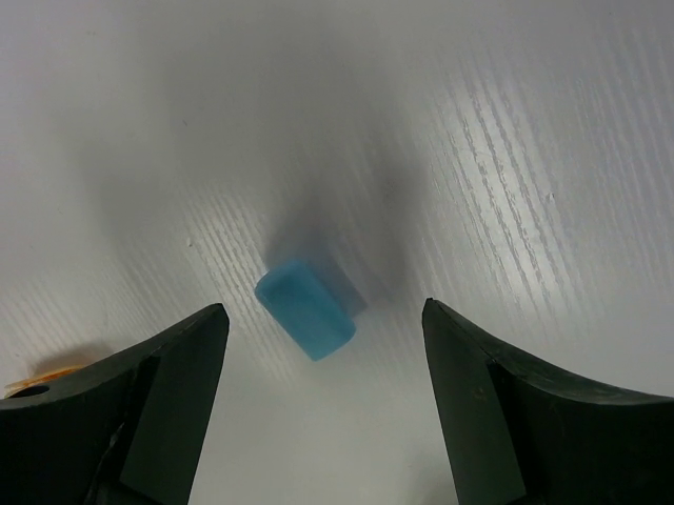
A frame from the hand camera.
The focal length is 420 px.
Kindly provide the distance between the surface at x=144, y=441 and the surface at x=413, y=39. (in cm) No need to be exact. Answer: 14 cm
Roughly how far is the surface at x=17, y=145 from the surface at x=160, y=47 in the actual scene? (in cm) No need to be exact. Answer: 8 cm
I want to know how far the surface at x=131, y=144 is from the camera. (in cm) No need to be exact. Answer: 16 cm
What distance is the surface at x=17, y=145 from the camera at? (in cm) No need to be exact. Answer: 17 cm
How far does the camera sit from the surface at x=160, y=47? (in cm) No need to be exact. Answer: 15 cm
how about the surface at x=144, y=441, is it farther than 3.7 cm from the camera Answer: Yes
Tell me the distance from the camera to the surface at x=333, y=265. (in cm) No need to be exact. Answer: 17 cm
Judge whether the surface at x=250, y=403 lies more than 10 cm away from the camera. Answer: Yes
